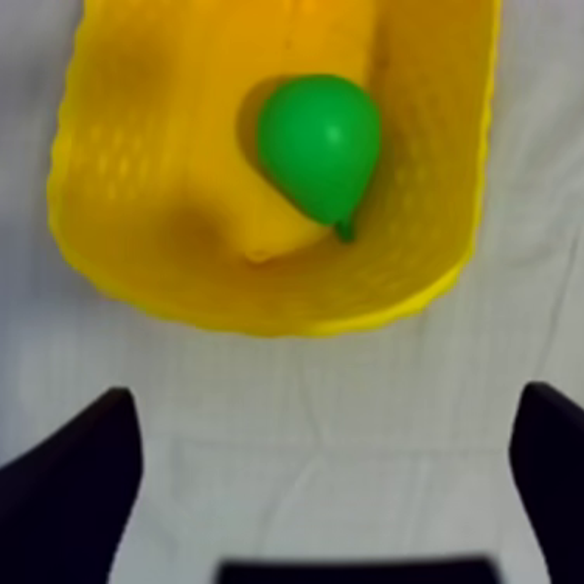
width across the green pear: 6.4 centimeters
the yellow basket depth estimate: 29.4 centimeters
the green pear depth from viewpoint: 29.7 centimeters
